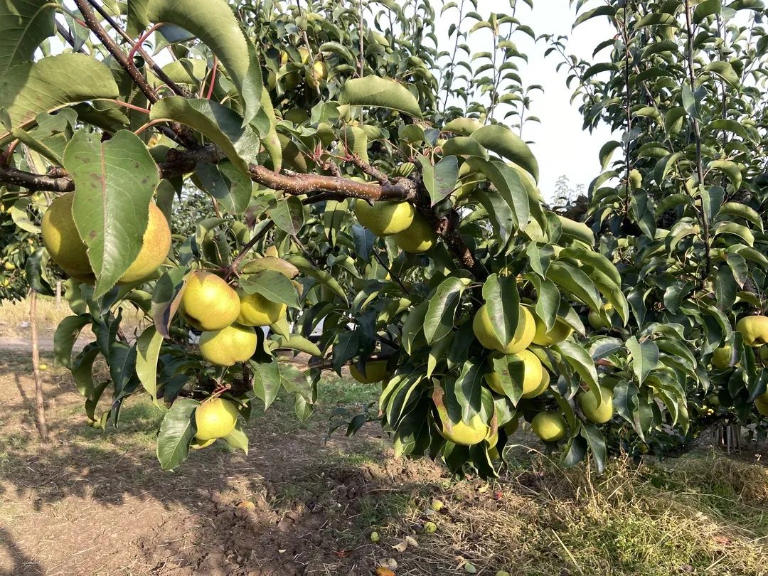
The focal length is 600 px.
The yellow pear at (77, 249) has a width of 9.7 cm.
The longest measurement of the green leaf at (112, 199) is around 9.8 cm.
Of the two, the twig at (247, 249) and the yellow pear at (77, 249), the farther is the twig.
